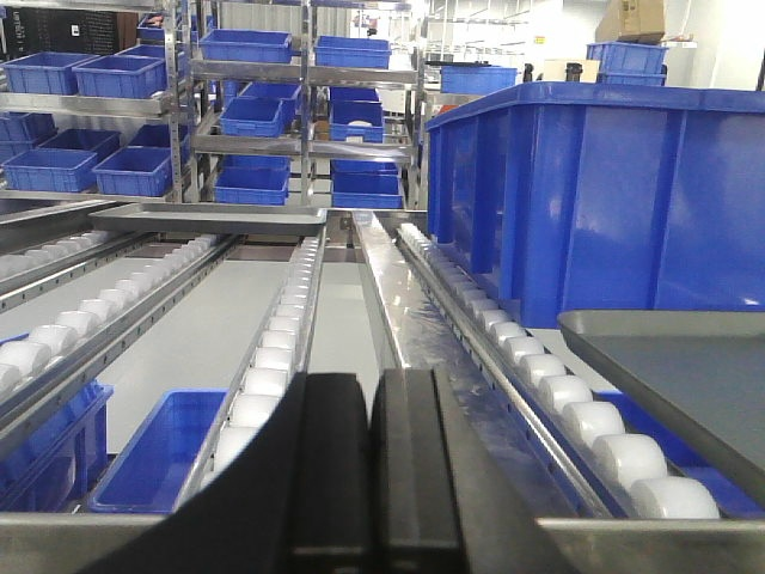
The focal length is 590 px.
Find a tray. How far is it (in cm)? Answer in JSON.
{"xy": [197, 218], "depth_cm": 88.3}
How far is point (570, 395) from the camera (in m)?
0.317
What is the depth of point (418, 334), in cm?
41.5
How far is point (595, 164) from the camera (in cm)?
39.9
